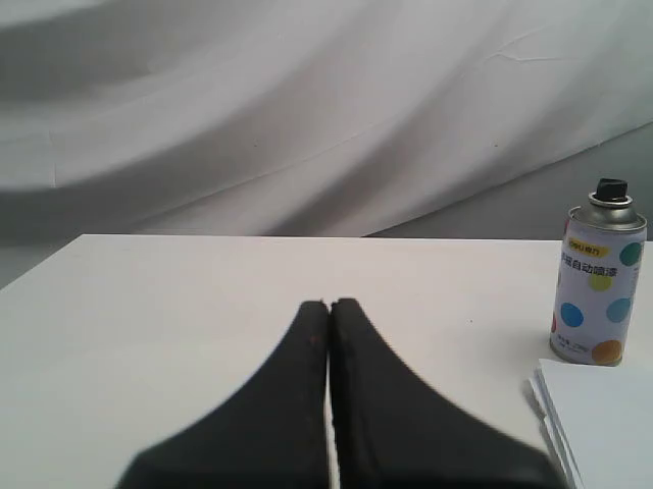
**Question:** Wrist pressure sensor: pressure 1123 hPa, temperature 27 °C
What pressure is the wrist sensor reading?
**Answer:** 1123 hPa

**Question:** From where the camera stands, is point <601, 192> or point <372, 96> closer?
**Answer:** point <601, 192>

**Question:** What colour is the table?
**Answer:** The table is white.

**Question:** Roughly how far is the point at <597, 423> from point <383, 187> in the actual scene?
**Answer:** 63.3 centimeters

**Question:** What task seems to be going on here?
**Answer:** The gripper may be about to pick up or move something on the table, but it isn't clear from this photo.

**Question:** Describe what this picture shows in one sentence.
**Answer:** A dark gripper reaches over a white table that holds a spray can with coloured dots and a flat white object, with a pale draped sheet behind.

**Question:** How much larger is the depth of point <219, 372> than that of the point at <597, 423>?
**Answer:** 8.6 centimeters

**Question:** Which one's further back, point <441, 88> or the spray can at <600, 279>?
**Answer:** point <441, 88>

